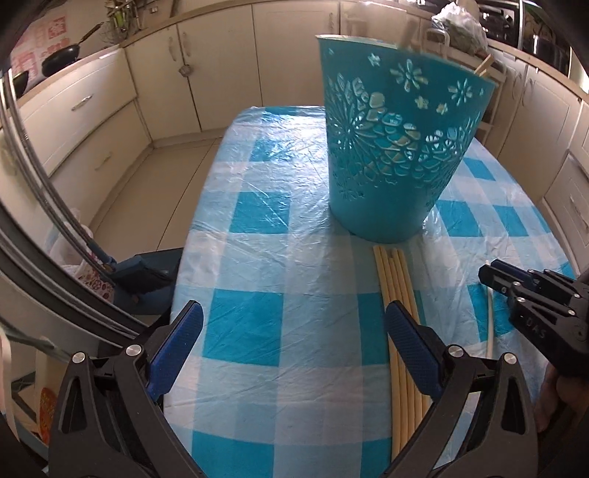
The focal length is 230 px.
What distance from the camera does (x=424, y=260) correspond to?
178mm

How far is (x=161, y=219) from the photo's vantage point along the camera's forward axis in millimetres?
815

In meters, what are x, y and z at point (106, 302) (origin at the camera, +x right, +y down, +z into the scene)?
(-0.307, 0.105, 0.269)

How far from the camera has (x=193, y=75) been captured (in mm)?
817

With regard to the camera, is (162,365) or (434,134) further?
(434,134)

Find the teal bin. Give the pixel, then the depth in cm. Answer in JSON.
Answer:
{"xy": [390, 146], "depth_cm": 11.5}

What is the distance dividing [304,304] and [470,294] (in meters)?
0.15

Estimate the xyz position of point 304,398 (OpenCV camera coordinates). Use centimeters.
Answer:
(0.8, 10.2, 11.9)

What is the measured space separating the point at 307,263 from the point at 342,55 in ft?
0.49

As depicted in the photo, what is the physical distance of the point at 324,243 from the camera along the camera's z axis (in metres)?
0.19

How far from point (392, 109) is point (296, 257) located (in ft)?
0.43

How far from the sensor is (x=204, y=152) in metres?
1.09

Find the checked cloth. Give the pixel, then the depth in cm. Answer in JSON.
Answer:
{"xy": [279, 235], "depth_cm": 20.0}

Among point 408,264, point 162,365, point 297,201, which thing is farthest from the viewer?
point 297,201

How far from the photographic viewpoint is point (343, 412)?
0.11 meters

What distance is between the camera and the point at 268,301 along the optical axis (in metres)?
0.16

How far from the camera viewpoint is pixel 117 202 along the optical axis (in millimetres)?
909

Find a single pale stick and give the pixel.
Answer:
(491, 324)

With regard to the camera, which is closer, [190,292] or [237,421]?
[237,421]
